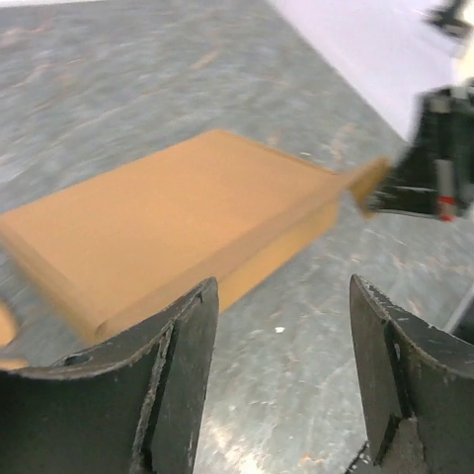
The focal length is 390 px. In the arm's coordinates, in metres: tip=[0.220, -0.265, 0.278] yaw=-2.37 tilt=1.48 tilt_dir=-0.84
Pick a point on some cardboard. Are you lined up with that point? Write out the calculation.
Cardboard: at (221, 206)
Where the gripper would land if lowered vertically: (175, 412)
Offset right in the picture ≈ -0.003 m
Offset up in the picture ≈ 0.144 m
Picture right, in the arm's axes = (cos(yaw), sin(yaw)) = (cos(-2.37), sin(-2.37)) = (-0.717, -0.697)
Picture up, in the arm's axes = (-sin(yaw), cos(yaw)) = (0.697, -0.717)
Move = offset right × picture right + offset up × picture up = -0.003 × (-0.717, -0.697) + 0.144 × (0.697, -0.717) = (0.103, -0.101) m
Target = tip + move = (0.220, -0.265) + (0.103, -0.101) = (0.323, -0.366) m
Distance to move = √(0.103² + (-0.101)²) = 0.144 m
Lined up (within 0.02 m)? 0.144 ≥ 0.02, so no
